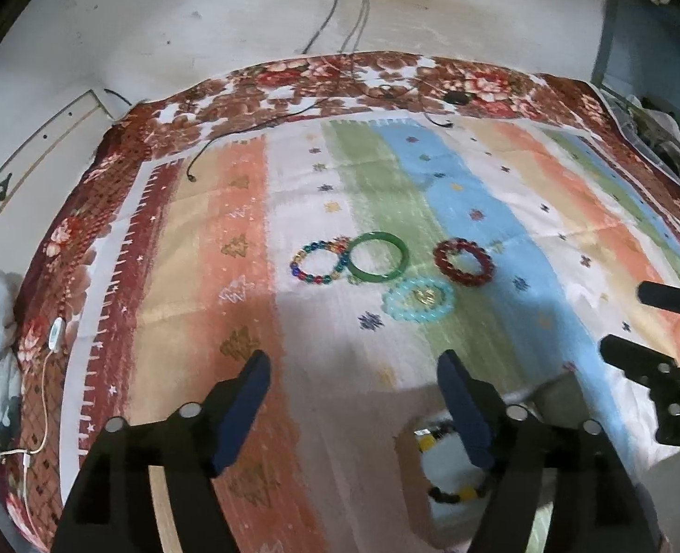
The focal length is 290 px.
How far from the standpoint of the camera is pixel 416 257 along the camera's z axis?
32.2cm

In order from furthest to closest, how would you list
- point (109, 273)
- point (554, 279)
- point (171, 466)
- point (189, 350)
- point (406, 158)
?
point (406, 158) > point (109, 273) > point (554, 279) > point (189, 350) > point (171, 466)

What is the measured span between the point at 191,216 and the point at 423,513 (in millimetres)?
465

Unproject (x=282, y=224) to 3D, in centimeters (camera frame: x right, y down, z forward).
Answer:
(-7.5, -6.8, 36.4)

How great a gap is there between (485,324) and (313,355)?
175 millimetres

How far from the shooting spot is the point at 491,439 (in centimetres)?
6.3

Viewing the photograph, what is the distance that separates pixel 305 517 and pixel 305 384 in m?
0.117

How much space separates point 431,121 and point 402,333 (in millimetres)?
516

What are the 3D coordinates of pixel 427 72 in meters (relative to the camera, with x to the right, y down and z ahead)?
(0.264, -0.641, 0.696)

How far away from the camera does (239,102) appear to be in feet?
2.101

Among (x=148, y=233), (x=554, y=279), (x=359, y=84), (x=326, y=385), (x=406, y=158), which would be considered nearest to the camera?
(x=326, y=385)

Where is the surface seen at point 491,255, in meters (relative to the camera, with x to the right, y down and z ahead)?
(0.186, -0.027, 0.318)

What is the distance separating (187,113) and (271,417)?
804mm

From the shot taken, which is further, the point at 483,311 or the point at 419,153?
the point at 419,153

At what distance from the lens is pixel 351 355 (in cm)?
25.1

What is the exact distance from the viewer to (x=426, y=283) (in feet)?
0.979

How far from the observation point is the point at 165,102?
2.234 ft

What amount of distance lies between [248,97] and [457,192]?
2.073ft

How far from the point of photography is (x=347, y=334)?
26.5cm

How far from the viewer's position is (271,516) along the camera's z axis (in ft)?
0.520

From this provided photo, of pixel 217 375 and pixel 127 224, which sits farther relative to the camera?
pixel 127 224

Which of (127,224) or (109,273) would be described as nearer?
(109,273)

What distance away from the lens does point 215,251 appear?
1.123 feet
